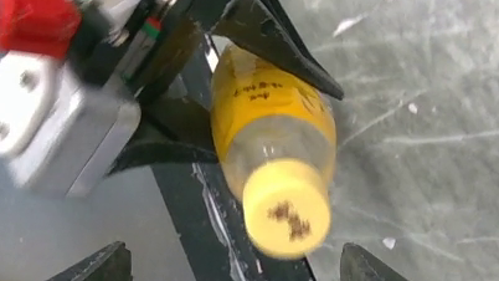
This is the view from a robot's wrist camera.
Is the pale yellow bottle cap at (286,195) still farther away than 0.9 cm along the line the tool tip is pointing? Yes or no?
Yes
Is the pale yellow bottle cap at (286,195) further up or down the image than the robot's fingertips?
Up
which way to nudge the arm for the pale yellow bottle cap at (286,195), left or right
right
